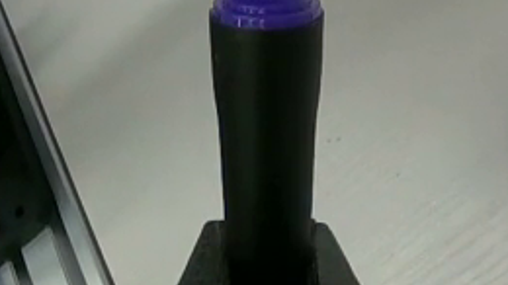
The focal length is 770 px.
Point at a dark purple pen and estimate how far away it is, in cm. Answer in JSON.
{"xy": [268, 10], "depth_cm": 10.5}
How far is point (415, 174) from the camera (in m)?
0.301
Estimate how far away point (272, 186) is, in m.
0.114
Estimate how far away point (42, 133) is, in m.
0.409
